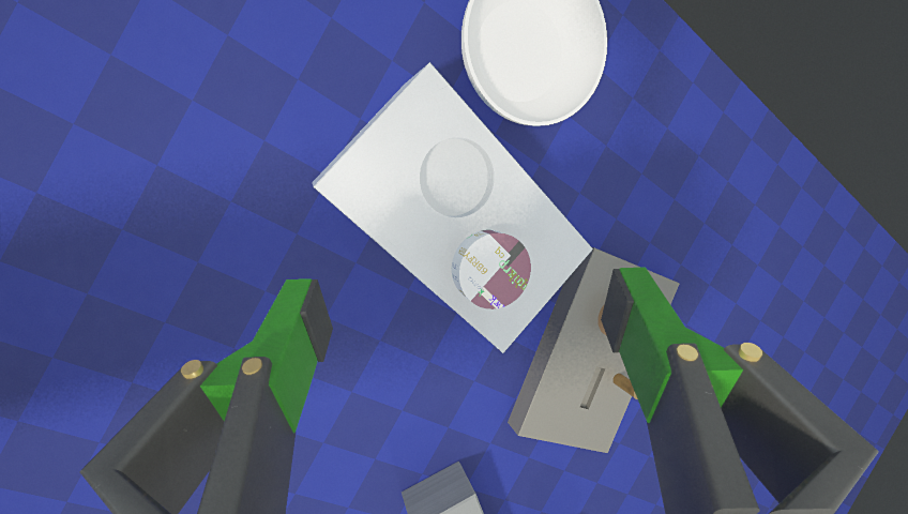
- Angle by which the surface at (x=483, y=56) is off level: 1°
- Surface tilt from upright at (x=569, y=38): 49°
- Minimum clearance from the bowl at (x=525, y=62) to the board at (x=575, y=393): 4 in
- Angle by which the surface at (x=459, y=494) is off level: 90°
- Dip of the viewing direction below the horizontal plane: 68°
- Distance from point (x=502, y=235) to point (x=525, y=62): 5 in
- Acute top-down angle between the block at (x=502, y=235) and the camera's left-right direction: 44°
